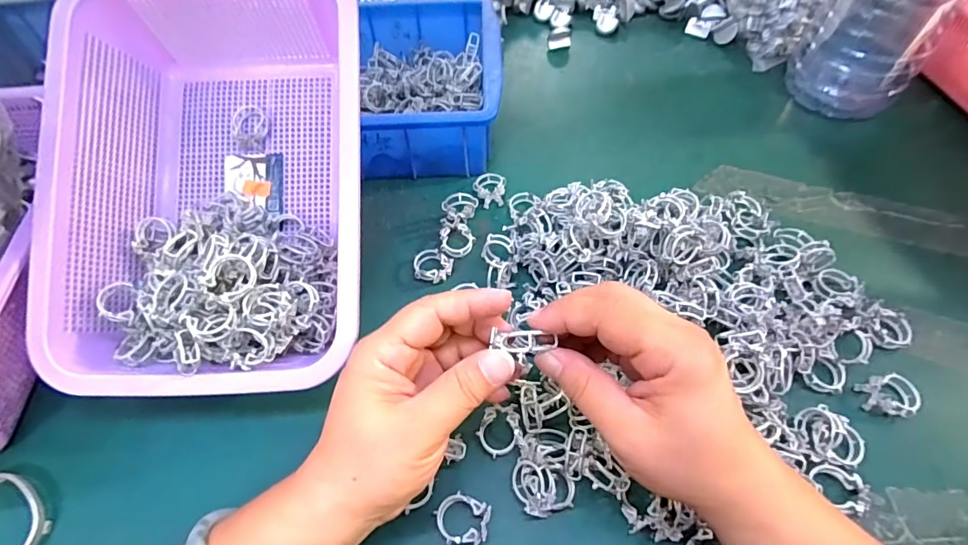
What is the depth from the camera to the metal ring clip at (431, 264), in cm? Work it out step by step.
Opposite edges: (412, 265), (453, 265)
Actual size across the view ≈ 3.2 cm
Size in pixels = 453 - 412 = 41 px
Focal length ≈ 480 px
Distance = focal length * actual size / size in pixels = 480 * 3.2 / 41 = 37.5 cm
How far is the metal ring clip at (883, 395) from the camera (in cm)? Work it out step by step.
Opposite edges: (853, 390), (918, 390)
Actual size across the view ≈ 4.1 cm
Size in pixels = 918 - 853 = 65 px
Distance = focal length * actual size / size in pixels = 480 * 4.1 / 65 = 30.3 cm
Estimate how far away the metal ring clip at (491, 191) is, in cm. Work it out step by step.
Opposite edges: (488, 172), (488, 208)
Actual size across the view ≈ 3.1 cm
Size in pixels = 208 - 172 = 36 px
Distance = focal length * actual size / size in pixels = 480 * 3.1 / 36 = 41.3 cm
